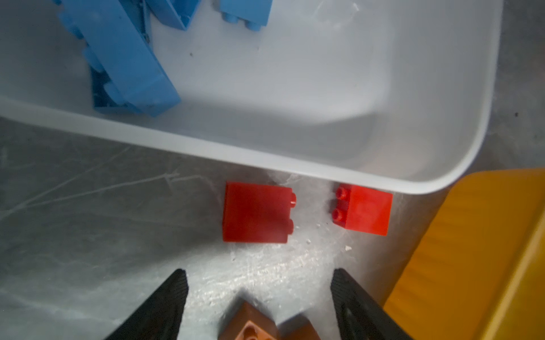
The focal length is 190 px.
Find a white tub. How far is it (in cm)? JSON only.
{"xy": [350, 95], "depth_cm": 15.5}
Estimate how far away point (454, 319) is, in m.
0.117
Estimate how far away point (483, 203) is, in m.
0.144
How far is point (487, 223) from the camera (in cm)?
13.4
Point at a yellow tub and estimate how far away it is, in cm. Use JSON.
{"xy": [468, 291], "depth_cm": 12.0}
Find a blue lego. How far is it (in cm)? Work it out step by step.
Position in the image: (254, 14)
Edge pixels: (222, 15), (268, 15)
Apparent size = 268 - 222 = 46 px
Physical size ≈ 3.0 cm
Distance = focal length · physical size / apparent size = 190 · 3.0 / 46 = 12.4 cm
